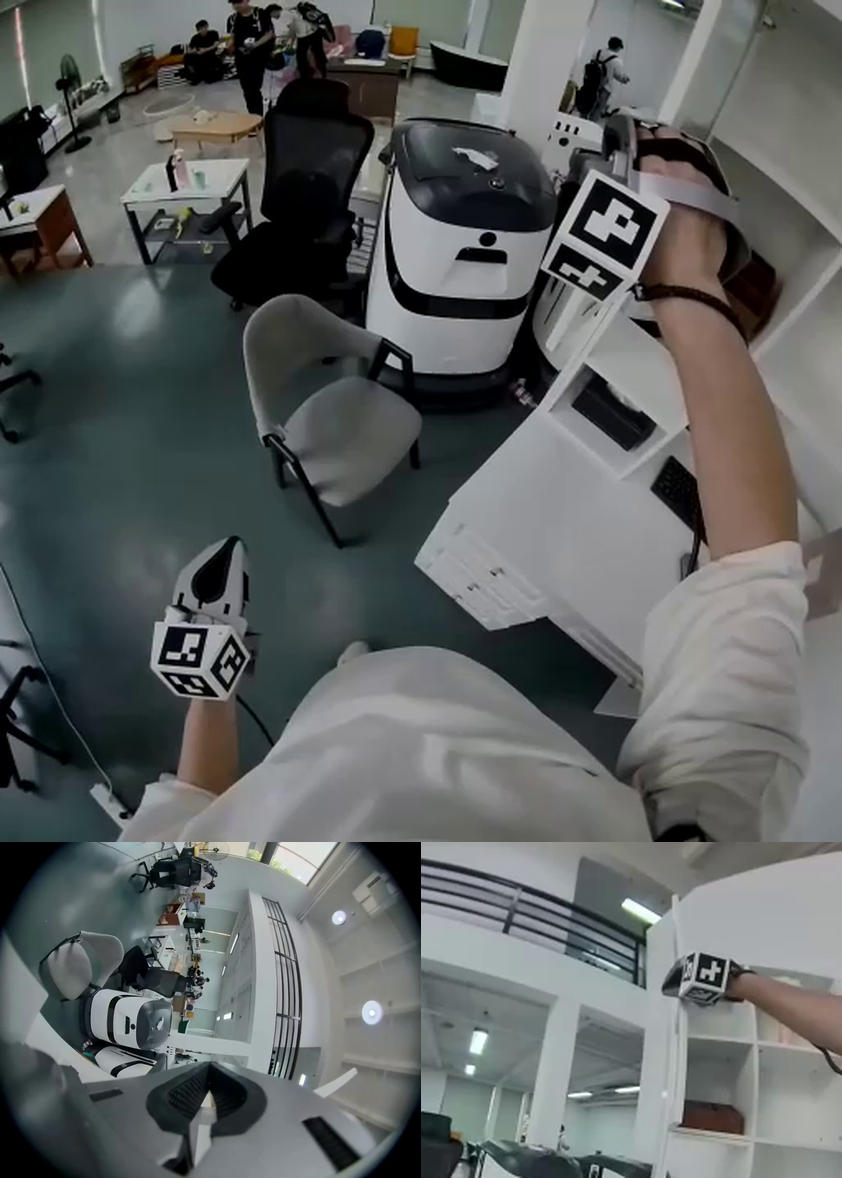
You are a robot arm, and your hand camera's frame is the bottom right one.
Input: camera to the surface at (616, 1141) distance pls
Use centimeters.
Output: Maybe 460.5 cm.
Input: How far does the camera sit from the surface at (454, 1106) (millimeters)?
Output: Roughly 4246 mm from the viewpoint.
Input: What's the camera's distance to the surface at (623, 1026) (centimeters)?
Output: Depth: 273.4 cm.
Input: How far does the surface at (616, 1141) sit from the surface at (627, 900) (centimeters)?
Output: 442.0 cm or so.
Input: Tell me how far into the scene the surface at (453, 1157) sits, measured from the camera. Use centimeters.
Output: Around 103.9 cm.
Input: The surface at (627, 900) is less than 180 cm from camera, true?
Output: No
